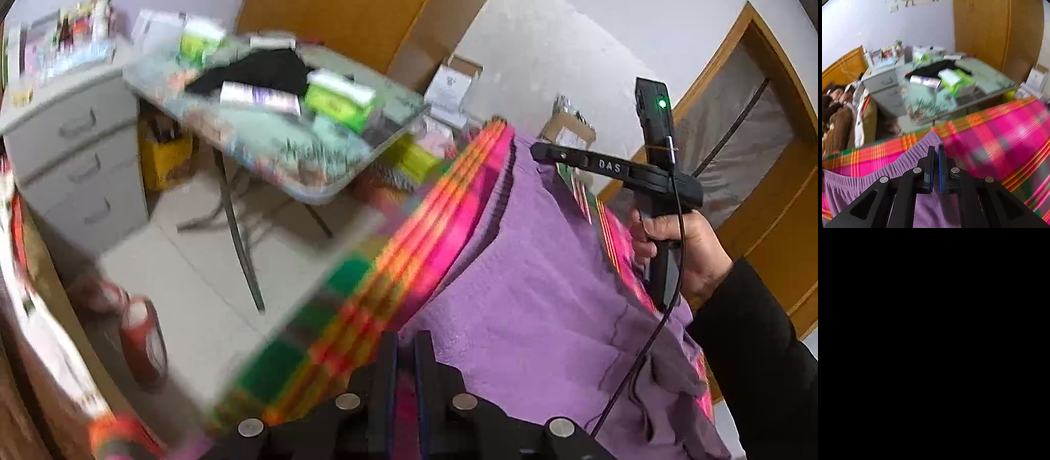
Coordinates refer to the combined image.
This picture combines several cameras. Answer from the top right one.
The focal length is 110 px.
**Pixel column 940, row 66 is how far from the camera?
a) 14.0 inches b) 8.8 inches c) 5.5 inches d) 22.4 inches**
d) 22.4 inches

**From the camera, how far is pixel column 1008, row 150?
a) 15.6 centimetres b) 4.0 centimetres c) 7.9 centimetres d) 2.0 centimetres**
a) 15.6 centimetres

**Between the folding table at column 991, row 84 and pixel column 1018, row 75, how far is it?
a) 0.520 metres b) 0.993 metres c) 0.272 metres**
a) 0.520 metres

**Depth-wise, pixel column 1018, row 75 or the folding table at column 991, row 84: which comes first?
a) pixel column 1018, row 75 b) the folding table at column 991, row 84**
b) the folding table at column 991, row 84

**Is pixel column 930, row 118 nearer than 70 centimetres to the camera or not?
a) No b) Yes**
b) Yes

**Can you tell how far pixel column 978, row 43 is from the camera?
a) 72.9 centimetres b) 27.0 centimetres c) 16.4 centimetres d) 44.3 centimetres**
a) 72.9 centimetres

